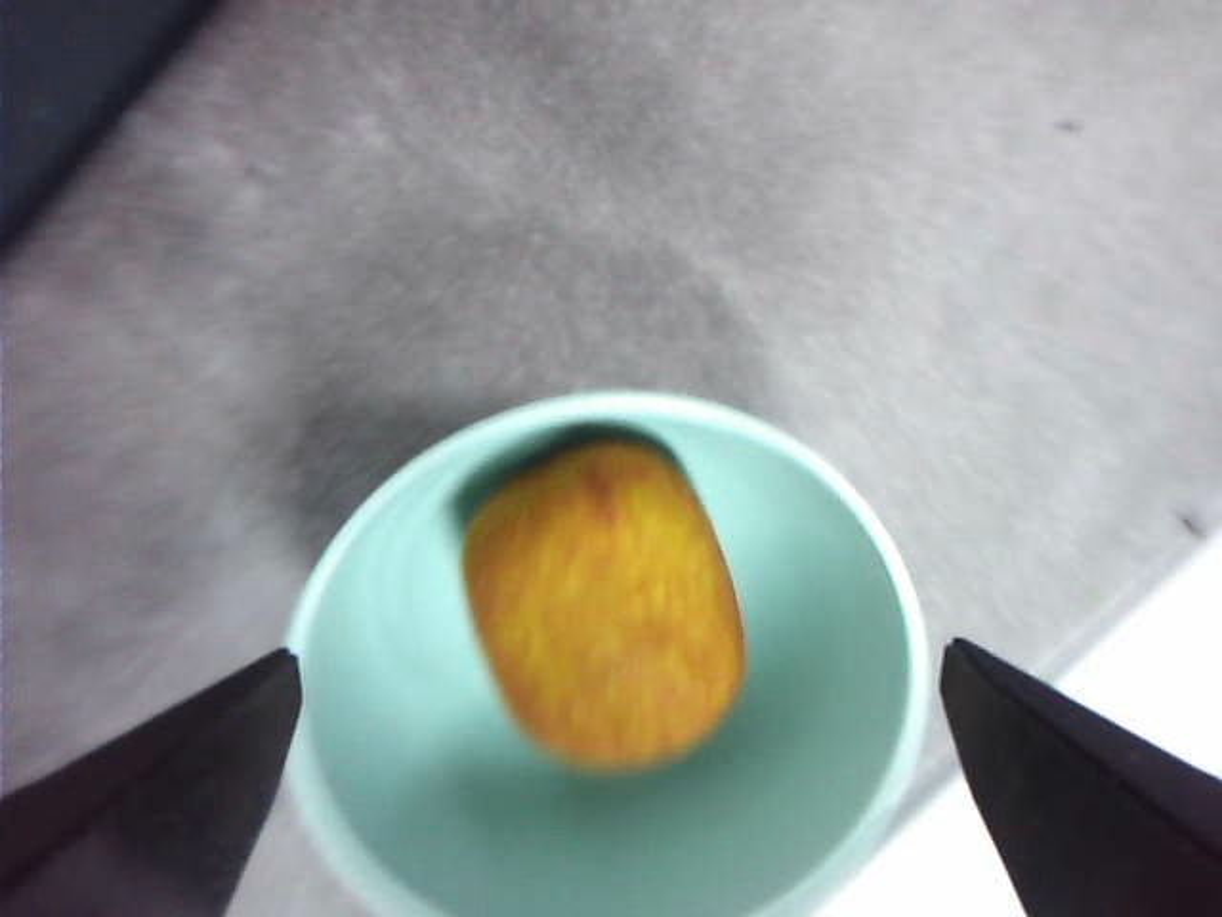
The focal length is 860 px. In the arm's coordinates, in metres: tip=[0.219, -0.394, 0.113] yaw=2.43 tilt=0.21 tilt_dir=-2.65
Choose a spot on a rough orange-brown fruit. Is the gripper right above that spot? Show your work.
Rough orange-brown fruit: at (606, 602)
Spot straight below the gripper: (613, 574)
Gap right in the image ≈ -0.002 m
Gap up in the image ≈ -0.006 m
Image right, in the arm's axes = (cos(yaw), sin(yaw)) = (cos(2.43), sin(2.43)) = (-0.757, 0.653)
Image up, in the arm's axes = (-sin(yaw), cos(yaw)) = (-0.653, -0.757)
Move = gap right × image right + gap up × image up = -0.002 × (-0.757, 0.653) + (-0.006) × (-0.653, -0.757) = (0.005, 0.003) m
Target = tip + move = (0.219, -0.394) + (0.005, 0.003) = (0.224, -0.391) m
Distance to move = √(0.005² + 0.003²) = 0.006 m
Lined up (within 0.02 m)? 0.006 < 0.02, so yes
